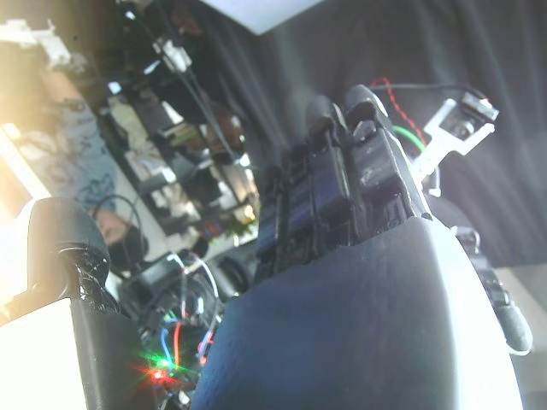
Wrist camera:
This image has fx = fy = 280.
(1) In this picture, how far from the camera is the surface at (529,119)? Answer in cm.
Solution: 70.1 centimetres
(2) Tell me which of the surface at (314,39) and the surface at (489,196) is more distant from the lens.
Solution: the surface at (489,196)
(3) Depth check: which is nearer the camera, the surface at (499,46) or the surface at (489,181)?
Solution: the surface at (499,46)
